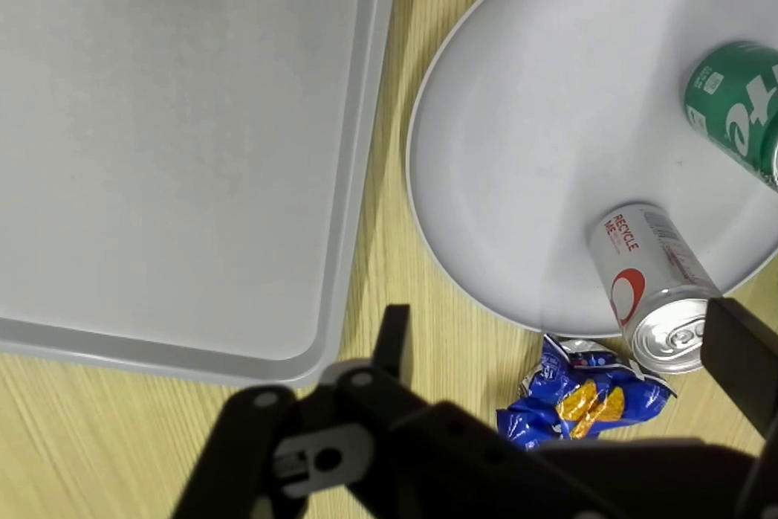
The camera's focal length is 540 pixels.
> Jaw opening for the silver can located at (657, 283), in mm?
53
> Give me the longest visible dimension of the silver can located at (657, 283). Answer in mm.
111
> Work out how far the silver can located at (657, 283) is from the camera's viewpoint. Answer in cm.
29.1
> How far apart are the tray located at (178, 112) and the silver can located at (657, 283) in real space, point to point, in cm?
29.7
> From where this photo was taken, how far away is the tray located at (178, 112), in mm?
330
